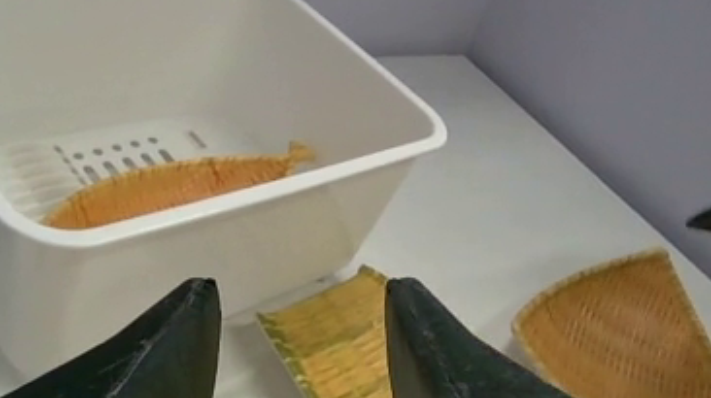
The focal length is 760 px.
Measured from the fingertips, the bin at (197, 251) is 32cm away.
